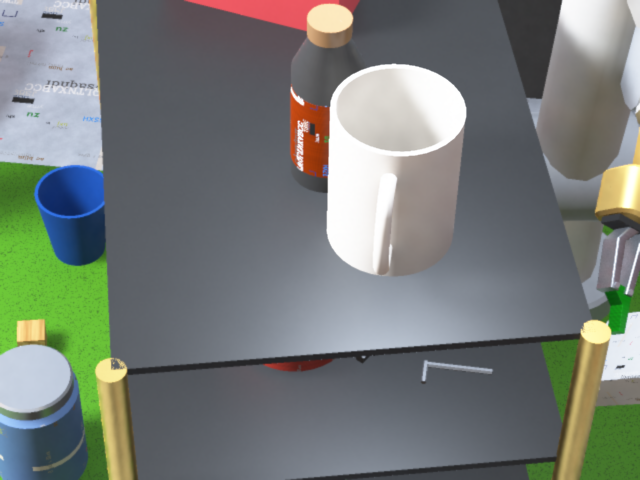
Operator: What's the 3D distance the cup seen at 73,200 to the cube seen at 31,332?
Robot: 0.17 metres
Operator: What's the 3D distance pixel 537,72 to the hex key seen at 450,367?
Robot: 1.98 metres
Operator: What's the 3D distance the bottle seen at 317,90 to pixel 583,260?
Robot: 0.57 metres
